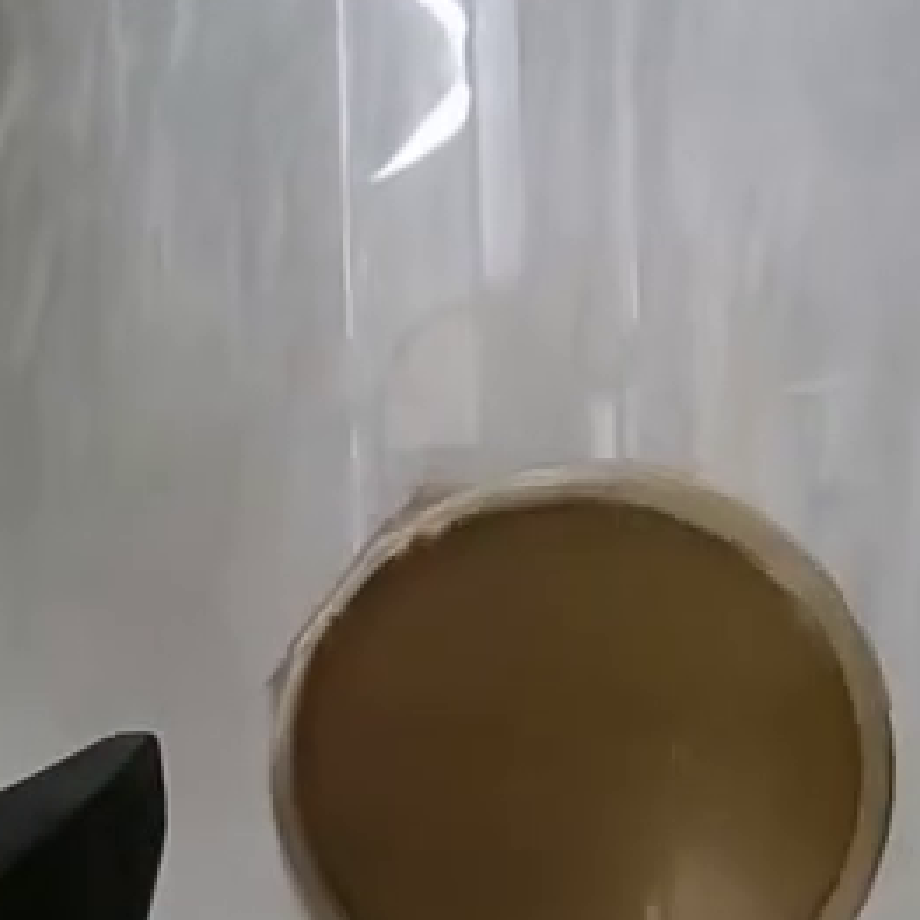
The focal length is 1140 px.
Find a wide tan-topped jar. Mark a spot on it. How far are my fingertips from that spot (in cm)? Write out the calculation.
Where the fingertips would meet: pixel (564, 792), depth ≈ 11.0 cm
Wide tan-topped jar: pixel (578, 767), depth ≈ 10.6 cm
Ahead = object depth − fingertip depth = 10.6 − 11.0 = -0.4 cm
Right of the fingertips ≈ 0.1 cm
Down from the fingertips ≈ -0.3 cm
Straight-line distance = √(ahead² + right² + down²) = √((-0.4)² + 0.1² + (-0.3)²) = 0.5 cm
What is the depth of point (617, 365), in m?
0.222
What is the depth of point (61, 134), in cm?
21.4
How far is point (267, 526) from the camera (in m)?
0.222
